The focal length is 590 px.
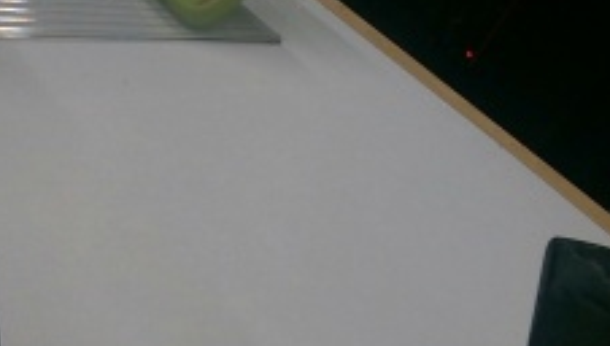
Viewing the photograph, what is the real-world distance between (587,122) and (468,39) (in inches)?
17.57

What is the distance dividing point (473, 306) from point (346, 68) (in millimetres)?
226

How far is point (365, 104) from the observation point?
424 millimetres

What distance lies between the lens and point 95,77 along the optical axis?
0.972 ft

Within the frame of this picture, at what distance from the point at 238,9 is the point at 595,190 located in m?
1.507

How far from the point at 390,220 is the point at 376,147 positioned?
2.88 inches

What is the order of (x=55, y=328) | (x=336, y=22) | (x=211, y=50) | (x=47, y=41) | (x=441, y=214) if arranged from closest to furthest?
(x=55, y=328), (x=47, y=41), (x=441, y=214), (x=211, y=50), (x=336, y=22)

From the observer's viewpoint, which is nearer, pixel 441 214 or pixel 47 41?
pixel 47 41

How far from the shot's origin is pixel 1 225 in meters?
0.194

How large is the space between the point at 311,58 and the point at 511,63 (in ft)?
5.185

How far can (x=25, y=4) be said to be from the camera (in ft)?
1.004

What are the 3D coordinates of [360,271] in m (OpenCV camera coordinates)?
(0.024, 0.045, 0.271)

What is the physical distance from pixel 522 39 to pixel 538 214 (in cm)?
160.1

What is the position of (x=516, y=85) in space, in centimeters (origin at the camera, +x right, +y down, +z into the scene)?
(60.9, -25.1, 186.3)

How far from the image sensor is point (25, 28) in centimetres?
29.8

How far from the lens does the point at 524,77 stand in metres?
1.848

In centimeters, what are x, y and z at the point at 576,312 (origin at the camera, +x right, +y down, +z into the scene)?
(3.7, 2.0, 8.7)

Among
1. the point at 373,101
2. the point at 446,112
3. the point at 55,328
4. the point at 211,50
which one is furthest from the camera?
the point at 446,112

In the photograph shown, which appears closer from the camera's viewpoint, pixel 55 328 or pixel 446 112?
pixel 55 328

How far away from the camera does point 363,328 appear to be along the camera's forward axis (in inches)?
9.54

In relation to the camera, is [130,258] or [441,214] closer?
[130,258]

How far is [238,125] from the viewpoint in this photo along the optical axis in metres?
0.322

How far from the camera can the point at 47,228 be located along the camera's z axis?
203mm
